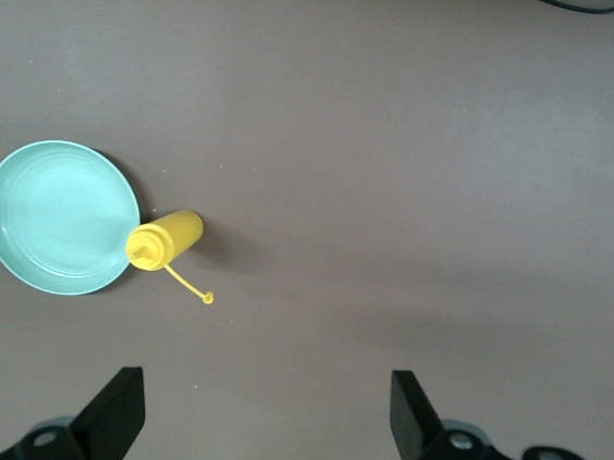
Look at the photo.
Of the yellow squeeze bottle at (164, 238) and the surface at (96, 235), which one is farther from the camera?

The surface at (96, 235)

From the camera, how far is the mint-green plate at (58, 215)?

Roughly 21.2 inches

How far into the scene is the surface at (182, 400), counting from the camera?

Roughly 23.5 inches

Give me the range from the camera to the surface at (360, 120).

Roughly 20.9 inches

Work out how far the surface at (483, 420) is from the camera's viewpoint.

Roughly 23.9 inches

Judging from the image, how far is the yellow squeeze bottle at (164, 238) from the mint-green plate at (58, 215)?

Roughly 8.8 inches

